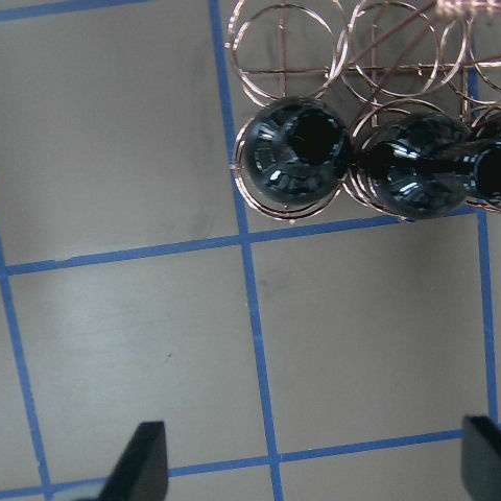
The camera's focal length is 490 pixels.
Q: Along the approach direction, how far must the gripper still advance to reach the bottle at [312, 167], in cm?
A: 15.3 cm
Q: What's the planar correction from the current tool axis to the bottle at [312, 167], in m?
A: Right: 0.011 m / up: 0.093 m
